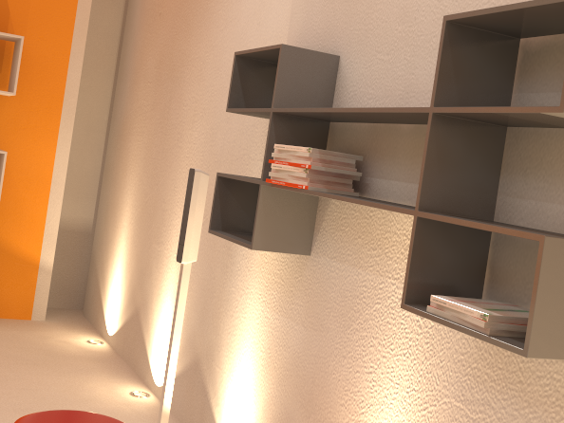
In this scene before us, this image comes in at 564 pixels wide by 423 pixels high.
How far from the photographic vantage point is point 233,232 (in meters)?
3.65

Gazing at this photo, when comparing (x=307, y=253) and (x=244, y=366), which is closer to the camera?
(x=307, y=253)

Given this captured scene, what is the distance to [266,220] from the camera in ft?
10.5

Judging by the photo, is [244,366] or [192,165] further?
[192,165]

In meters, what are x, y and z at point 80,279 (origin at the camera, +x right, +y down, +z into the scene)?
(-1.63, 0.55, 6.79)

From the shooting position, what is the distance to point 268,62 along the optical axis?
3.65 m

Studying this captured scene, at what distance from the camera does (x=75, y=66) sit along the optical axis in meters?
6.09

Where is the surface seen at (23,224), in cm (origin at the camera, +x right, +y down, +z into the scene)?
(-188, 9, 607)

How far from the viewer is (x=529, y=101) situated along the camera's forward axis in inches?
89.7

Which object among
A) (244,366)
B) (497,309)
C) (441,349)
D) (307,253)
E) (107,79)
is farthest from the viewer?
(107,79)

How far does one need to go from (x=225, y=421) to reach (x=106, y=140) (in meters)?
3.46

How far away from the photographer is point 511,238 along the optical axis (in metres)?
2.29

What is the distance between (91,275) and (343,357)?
390cm

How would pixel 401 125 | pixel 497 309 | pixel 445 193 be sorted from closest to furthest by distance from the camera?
pixel 497 309 → pixel 445 193 → pixel 401 125

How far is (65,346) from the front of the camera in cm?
557

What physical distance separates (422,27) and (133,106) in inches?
140

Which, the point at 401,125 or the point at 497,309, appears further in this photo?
the point at 401,125

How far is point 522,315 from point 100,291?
4610mm

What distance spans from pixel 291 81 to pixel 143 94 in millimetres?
2788

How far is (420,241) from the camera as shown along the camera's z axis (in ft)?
7.43

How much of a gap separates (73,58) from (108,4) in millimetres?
785

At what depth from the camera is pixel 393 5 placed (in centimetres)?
295

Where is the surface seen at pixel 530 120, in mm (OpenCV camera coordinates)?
(609, -223, 2083)
